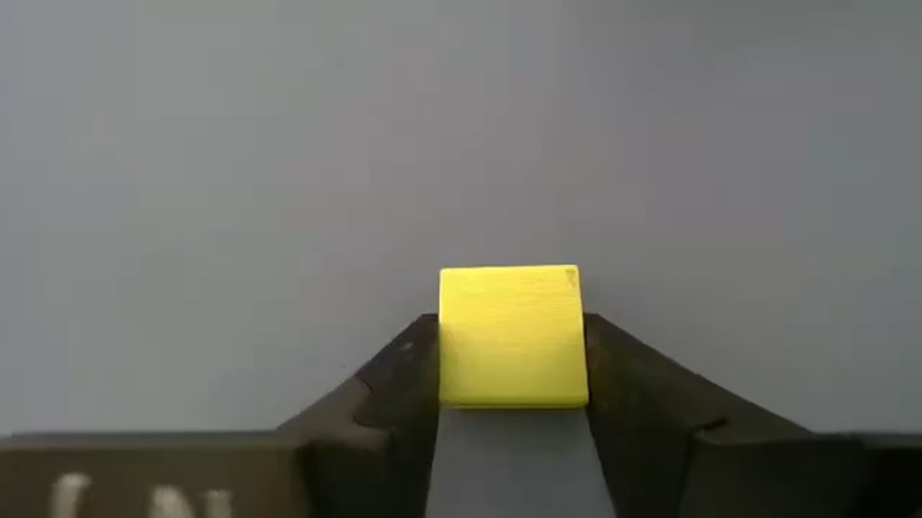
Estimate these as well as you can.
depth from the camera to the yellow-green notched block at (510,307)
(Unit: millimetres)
Estimated at 97mm.
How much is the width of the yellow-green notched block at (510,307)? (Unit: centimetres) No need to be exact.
Something like 3cm.
